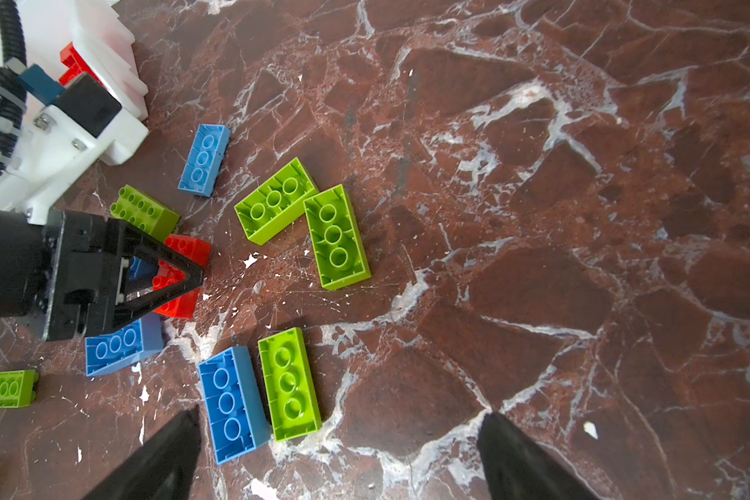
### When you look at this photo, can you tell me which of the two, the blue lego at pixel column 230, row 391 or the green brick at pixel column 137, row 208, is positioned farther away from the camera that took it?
green brick

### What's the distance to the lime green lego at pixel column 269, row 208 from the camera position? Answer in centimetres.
24.3

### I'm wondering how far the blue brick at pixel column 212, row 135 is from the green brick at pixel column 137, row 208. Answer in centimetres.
9.5

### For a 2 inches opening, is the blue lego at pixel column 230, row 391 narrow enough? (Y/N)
Y

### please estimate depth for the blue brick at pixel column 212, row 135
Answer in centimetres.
29.6

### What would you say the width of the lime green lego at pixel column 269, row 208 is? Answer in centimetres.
3.9

